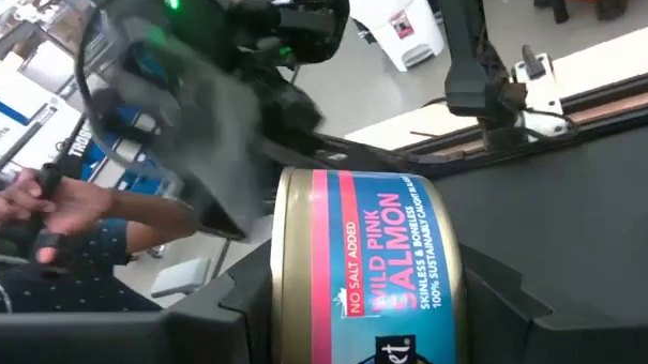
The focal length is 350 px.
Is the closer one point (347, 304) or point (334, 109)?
point (347, 304)

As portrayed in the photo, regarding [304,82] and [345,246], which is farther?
[304,82]

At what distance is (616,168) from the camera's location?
433 millimetres

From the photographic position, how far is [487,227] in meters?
0.500

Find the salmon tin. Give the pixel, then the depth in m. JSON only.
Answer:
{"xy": [363, 272], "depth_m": 0.074}

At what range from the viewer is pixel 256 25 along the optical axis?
250mm

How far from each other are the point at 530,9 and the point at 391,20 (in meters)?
0.791

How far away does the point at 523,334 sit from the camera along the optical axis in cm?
5.9

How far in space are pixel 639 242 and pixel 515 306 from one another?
453 millimetres

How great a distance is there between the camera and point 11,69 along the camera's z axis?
90.94 inches

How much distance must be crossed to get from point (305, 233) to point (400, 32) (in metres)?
2.363

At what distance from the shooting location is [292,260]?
7.5 centimetres

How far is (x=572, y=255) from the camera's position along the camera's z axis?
1.355ft

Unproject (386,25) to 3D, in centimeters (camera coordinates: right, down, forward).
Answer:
(38.9, -98.1, 215.9)

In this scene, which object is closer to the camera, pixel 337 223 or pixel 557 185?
pixel 337 223

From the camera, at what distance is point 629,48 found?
0.516 metres

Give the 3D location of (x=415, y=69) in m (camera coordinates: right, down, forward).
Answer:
(0.629, -0.779, 2.377)

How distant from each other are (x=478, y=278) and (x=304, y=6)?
25.9cm
